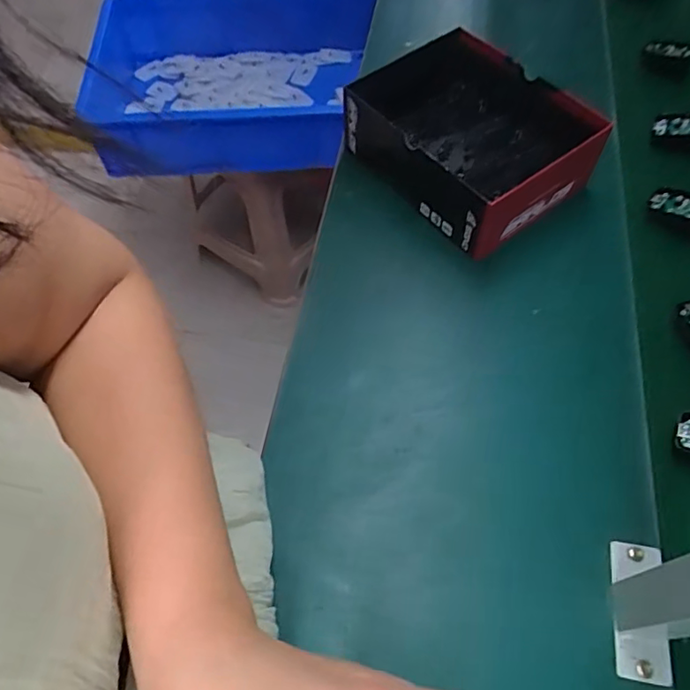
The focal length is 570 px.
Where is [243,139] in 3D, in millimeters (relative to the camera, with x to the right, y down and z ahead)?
(-190, -385, 1076)

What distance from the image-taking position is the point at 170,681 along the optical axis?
179 mm

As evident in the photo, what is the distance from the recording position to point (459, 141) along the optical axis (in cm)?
74.6

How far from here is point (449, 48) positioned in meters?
0.738

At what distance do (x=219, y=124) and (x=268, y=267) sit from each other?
0.468 m

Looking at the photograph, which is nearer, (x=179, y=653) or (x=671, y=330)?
(x=179, y=653)

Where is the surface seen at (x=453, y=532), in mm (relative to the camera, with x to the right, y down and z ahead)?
(92, 160, 488)

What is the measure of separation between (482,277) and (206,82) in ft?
3.005

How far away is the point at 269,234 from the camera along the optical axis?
1.406 m

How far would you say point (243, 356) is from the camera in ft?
5.034

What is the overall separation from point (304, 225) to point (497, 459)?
54.26 inches

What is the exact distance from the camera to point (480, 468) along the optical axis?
0.512 metres

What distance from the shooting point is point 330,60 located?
1.337 m

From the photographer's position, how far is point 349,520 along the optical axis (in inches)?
19.59

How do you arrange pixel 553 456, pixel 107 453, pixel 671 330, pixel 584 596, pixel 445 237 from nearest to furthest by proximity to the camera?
pixel 107 453, pixel 584 596, pixel 553 456, pixel 671 330, pixel 445 237

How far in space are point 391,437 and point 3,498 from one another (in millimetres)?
402

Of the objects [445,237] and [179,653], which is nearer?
[179,653]

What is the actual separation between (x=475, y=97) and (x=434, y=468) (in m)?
0.502

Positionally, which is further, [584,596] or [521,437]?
[521,437]

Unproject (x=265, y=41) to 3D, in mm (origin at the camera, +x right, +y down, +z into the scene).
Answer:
(-179, -681, 1285)

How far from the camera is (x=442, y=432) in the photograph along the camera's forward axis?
21.08 inches

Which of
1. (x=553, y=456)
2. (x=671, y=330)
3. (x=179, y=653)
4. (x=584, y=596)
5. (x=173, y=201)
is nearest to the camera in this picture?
(x=179, y=653)

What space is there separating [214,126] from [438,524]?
2.850ft
